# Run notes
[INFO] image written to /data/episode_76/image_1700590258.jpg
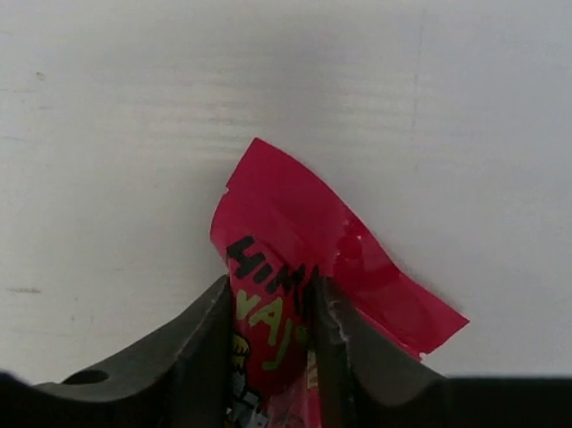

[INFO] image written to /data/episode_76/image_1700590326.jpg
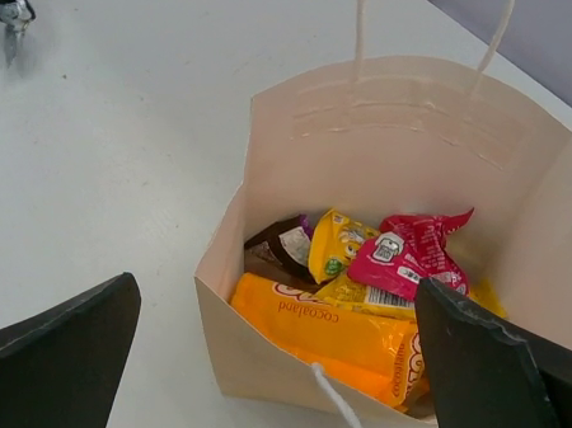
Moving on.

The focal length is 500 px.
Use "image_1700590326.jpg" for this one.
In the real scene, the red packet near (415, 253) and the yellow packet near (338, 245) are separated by 58 millimetres, point to point.
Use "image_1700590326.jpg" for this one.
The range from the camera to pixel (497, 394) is 90 millimetres.
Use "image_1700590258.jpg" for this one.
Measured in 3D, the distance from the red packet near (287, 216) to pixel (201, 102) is 42 millimetres.
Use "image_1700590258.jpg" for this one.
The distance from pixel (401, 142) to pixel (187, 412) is 99 millimetres.
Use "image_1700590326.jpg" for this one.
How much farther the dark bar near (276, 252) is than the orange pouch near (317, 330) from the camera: 96 millimetres.
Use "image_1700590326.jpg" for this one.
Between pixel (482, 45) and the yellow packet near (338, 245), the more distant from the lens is pixel (482, 45).
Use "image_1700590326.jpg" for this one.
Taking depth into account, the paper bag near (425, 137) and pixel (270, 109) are 116 millimetres apart.
